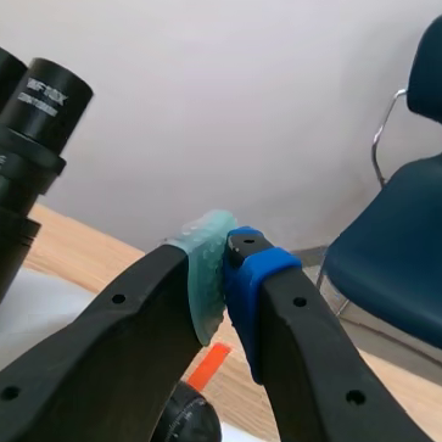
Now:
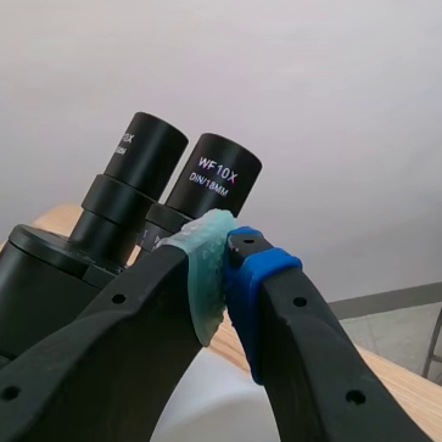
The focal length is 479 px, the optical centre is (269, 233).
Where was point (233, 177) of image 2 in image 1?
[62, 99]
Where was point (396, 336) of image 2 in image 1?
hidden
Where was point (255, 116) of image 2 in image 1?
[142, 76]
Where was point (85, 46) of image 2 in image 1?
out of view
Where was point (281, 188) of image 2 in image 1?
[171, 151]
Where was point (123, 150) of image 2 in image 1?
out of view
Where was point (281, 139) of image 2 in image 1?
[170, 101]
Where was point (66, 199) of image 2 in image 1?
out of view
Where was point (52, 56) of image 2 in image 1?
out of view
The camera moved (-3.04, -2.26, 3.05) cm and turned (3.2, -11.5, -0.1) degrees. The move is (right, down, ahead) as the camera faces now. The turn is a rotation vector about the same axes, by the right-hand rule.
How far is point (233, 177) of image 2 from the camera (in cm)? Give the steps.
Match in image 1: (62, 99)
Lens distortion: small
Corrected for the turn = (62, 99) rotated by (-3.2, 11.5, 0.1) degrees = (170, 135)
Disparity in x = 170 − 233 = -63 px
Pixels from centre = 170 − 269 = -99 px
Depth = (focal length × move right − pixels from centre × move ahead) ÷ disparity = (479 × (-3.04) − (-99) × 3.05) ÷ (-63) = (-1456.16 − (-301.95)) ÷ (-63) = -1154.21 ÷ (-63) = 18.3 cm
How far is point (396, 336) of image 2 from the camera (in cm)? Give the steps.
Match in image 1: hidden, so can't triangulate
Depth by eye ≈ 141.9 cm
